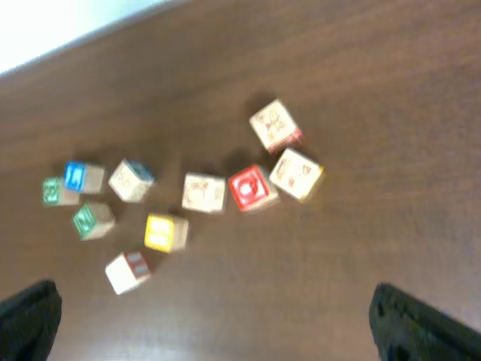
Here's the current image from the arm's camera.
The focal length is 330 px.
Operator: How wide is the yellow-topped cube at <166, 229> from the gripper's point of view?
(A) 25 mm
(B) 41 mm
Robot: B
